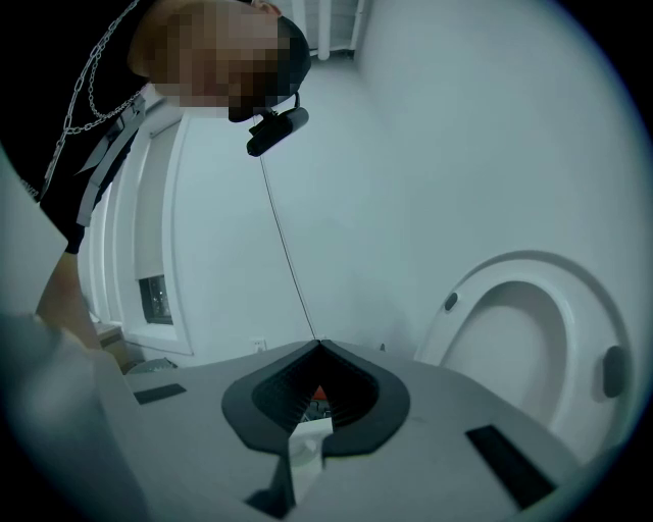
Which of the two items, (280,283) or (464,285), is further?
(280,283)

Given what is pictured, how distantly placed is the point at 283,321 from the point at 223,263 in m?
0.453

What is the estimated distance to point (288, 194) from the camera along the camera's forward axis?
76.0 centimetres

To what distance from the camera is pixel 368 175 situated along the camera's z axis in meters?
0.765

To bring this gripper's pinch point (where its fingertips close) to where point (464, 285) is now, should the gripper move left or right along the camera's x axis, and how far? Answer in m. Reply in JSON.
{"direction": "right", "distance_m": 0.263}

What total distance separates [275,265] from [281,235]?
15.8 centimetres

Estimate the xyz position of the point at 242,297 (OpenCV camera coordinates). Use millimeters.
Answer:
(-446, 179, 763)

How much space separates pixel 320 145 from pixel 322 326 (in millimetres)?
1011

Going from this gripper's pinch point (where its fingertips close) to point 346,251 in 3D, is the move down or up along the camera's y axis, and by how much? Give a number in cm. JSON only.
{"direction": "up", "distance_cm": 11.7}

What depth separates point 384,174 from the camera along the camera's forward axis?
76.6 centimetres

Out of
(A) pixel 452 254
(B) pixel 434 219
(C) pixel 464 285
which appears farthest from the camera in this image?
(B) pixel 434 219

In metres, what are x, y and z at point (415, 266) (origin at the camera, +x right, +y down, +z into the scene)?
(0.498, 0.015, 0.780)

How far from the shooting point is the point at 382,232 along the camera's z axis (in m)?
0.774

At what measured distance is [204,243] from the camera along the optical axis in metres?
0.753

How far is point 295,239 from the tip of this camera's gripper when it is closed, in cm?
69.7

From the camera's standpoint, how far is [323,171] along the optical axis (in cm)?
76.1

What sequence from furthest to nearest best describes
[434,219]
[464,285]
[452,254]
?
[434,219]
[452,254]
[464,285]

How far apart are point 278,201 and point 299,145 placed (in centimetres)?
36.8

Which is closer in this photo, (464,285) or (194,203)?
(464,285)

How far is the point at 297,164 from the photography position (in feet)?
2.484

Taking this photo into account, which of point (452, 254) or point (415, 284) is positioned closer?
point (452, 254)

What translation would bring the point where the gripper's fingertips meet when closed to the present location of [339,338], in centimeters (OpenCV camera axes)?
(8.2, 35.1, 67.3)

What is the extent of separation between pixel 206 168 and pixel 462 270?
1525 mm

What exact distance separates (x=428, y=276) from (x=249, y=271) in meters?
0.966

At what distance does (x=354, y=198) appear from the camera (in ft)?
2.517

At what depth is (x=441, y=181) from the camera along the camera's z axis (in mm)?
584

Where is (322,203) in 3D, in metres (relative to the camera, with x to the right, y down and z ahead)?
(-0.013, -0.313, 0.765)
